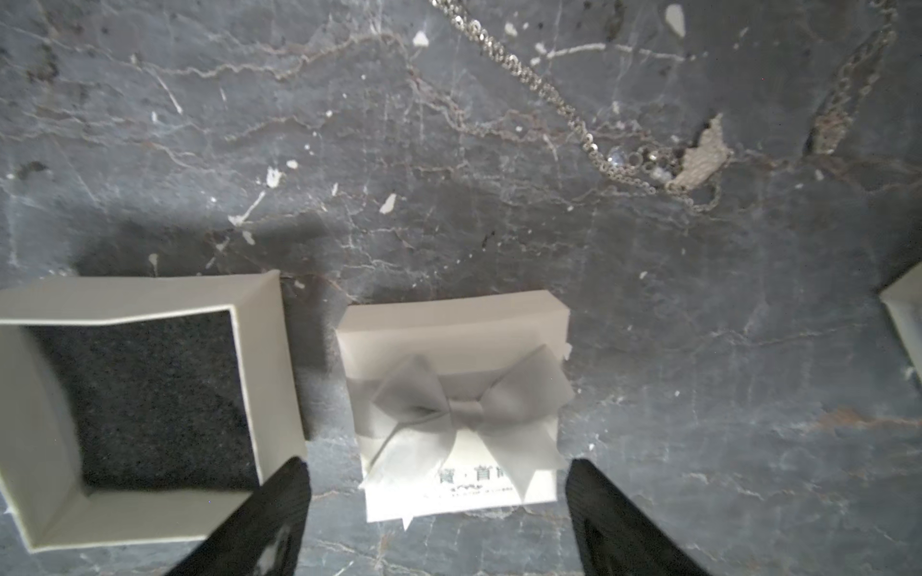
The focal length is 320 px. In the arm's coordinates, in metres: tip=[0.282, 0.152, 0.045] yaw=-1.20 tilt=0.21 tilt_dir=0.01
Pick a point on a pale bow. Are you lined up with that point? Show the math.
Pale bow: pixel (507, 416)
Spot straight below the gripper: (457, 445)
Gap right in the image ~ 0.016 m
Gap up in the image ~ 0.009 m
Image right, in the arm's axes = (cos(yaw), sin(yaw)) = (cos(-1.20), sin(-1.20)) = (0.362, -0.932)
Image up, in the arm's axes = (-sin(yaw), cos(yaw)) = (0.932, 0.362)
Move = gap right * image right + gap up * image up = 0.016 * (0.362, -0.932) + 0.009 * (0.932, 0.362) = (0.014, -0.012) m
Target = tip + move = (0.282, 0.152) + (0.014, -0.012) = (0.296, 0.140) m
Distance to move = sqrt(0.014**2 + (-0.012)**2) = 0.018 m
Lined up (within 0.02 m)? 0.018 < 0.02, so yes
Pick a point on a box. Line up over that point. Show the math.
Box: pixel (65, 514)
Spot straight below the gripper: (457, 445)
Gap right in the image ~ -0.138 m
Gap up in the image ~ -0.030 m
Image right, in the arm's axes = (cos(yaw), sin(yaw)) = (cos(-1.20), sin(-1.20)) = (0.362, -0.932)
Image up, in the arm's axes = (-sin(yaw), cos(yaw)) = (0.932, 0.362)
Move = gap right * image right + gap up * image up = -0.138 * (0.362, -0.932) + (-0.030) * (0.932, 0.362) = (-0.078, 0.118) m
Target = tip + move = (0.282, 0.152) + (-0.078, 0.118) = (0.204, 0.270) m
Distance to move = sqrt((-0.078)**2 + 0.118**2) = 0.141 m
Lined up to begin with (within 0.02 m)? 0.141 >= 0.02, so no
